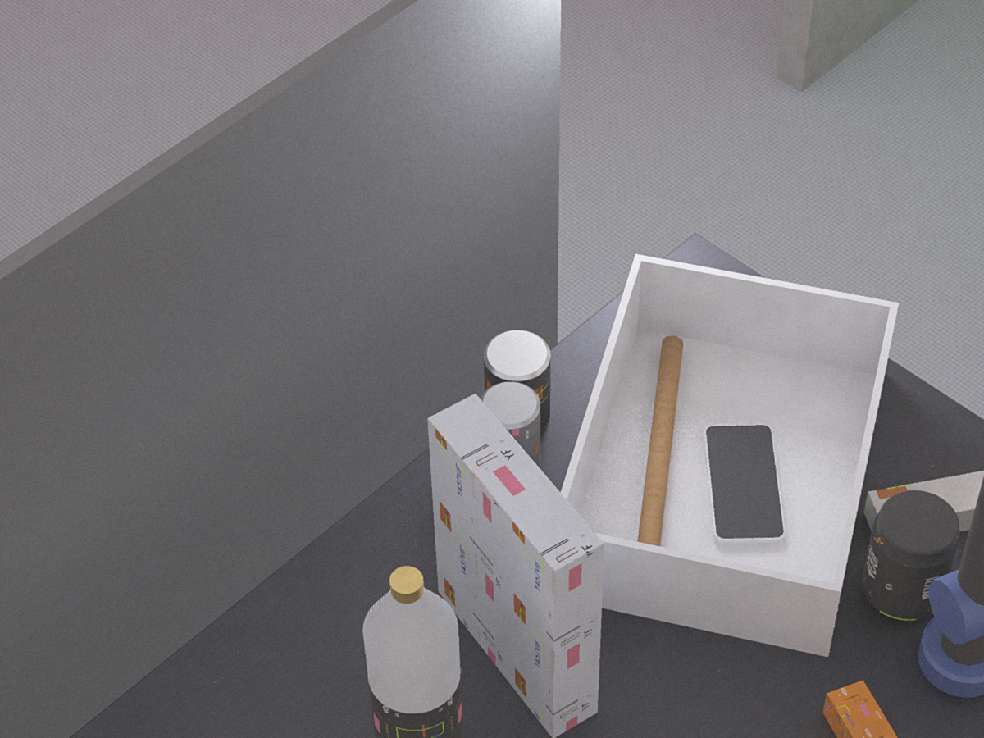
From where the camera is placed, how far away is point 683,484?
92.34 inches

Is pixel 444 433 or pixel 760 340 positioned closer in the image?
pixel 444 433

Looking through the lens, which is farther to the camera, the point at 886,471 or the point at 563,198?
the point at 563,198

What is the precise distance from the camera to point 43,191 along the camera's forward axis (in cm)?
372.6

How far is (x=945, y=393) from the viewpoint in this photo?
3.39 metres

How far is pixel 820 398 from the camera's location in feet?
7.95

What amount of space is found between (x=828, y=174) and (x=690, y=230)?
0.28 metres

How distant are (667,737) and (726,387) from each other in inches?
18.37

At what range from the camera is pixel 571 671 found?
2.07m

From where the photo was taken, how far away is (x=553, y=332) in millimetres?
2994

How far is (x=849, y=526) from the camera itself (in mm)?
2160

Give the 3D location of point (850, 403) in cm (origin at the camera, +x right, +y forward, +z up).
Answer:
(41.0, 241.6, -3.9)

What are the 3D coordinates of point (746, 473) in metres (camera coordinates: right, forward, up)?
(0.282, 2.343, -0.116)

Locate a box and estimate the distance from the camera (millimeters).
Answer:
(517, 564), 1999 millimeters

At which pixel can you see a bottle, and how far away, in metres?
(413, 662), 1.925 metres

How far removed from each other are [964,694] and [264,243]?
89.8cm

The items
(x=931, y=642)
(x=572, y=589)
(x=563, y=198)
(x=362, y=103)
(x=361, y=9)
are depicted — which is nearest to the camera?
(x=572, y=589)

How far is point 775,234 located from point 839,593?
62.52 inches

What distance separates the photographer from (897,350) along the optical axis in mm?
3454
